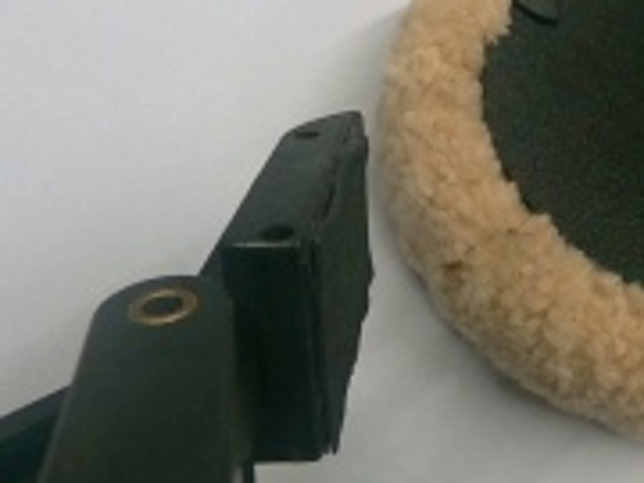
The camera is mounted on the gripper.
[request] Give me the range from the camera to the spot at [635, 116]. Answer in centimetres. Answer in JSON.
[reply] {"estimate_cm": 15.9}
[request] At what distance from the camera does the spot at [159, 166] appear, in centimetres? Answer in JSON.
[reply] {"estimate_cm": 17.4}
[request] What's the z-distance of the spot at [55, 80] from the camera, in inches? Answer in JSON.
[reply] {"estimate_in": 7.2}
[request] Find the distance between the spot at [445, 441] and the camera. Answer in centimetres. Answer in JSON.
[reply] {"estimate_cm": 15.0}
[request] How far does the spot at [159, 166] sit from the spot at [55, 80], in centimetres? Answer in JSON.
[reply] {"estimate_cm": 3.1}
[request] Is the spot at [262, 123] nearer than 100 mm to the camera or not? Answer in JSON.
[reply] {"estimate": false}
